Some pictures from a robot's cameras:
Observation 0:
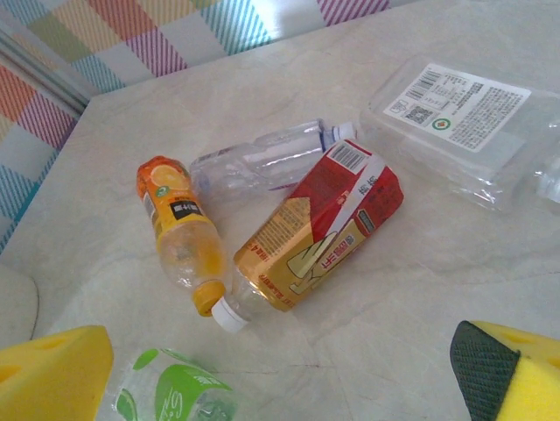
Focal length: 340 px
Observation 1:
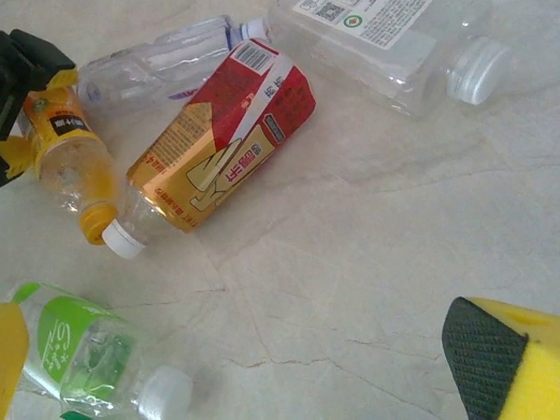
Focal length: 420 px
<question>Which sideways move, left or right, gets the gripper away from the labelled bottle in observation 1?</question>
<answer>Left</answer>
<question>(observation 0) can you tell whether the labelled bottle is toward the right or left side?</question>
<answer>Left</answer>
